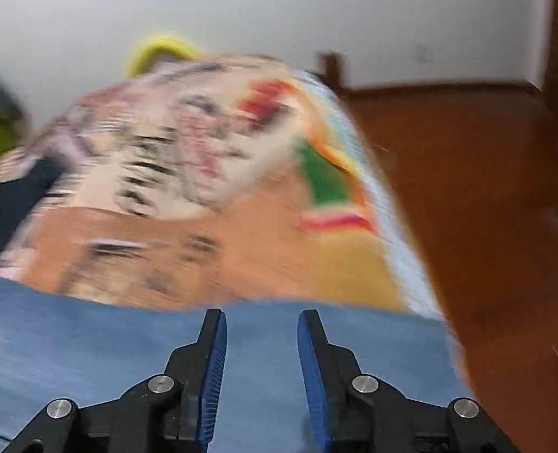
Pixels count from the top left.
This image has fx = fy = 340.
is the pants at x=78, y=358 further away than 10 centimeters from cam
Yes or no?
Yes
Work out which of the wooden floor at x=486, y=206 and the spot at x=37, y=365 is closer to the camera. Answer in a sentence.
Of the wooden floor at x=486, y=206 and the spot at x=37, y=365, the lower depth value goes to the spot at x=37, y=365.
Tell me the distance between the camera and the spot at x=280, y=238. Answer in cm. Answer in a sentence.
The distance between the lens and the spot at x=280, y=238 is 38.3 centimeters.
